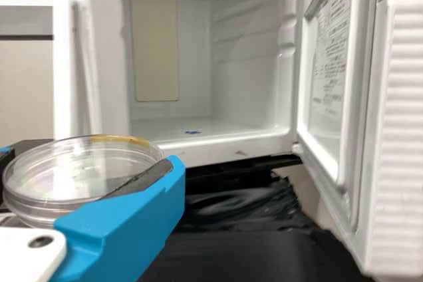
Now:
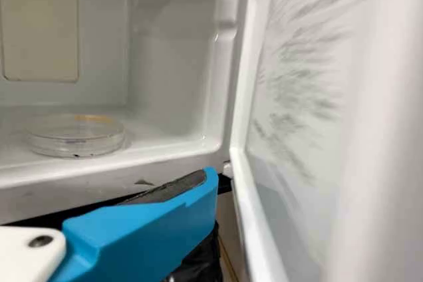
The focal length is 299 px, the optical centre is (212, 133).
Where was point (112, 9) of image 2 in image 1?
[199, 47]
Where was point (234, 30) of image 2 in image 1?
[293, 48]
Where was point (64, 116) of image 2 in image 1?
[176, 123]
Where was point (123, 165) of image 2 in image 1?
[228, 140]
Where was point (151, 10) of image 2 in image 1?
[229, 44]
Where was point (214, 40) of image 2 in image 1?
[279, 57]
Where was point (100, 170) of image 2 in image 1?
[216, 142]
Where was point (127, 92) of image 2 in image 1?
[211, 107]
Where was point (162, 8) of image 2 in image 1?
[237, 41]
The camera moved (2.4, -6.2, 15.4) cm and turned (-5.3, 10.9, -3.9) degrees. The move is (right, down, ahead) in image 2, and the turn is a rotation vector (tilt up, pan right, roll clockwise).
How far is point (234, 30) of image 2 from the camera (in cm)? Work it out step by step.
In image 1: (293, 48)
Lens distortion: small
Without the rotation = (293, 48) rotated by (5.3, -10.9, 3.9) degrees = (242, 25)
Parallax in x = 242 − 234 = 8 px, too small to triangulate
Estimated depth ≈ 34.1 cm
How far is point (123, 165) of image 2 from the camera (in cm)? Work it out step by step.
In image 1: (228, 140)
Lens distortion: small
Without the rotation = (228, 140) rotated by (5.3, -10.9, 3.9) degrees = (171, 111)
Parallax in y = 111 − 165 = -54 px
Pixels from centre = 111 − 133 = -22 px
Depth = (focal length × move down − pixels from centre × move ahead) ÷ parallax = (299 × (-6.2) − (-22) × 15.4) ÷ (-54) = (-1853.8 − (-338.8)) ÷ (-54) = -1515 ÷ (-54) = 28.1 cm
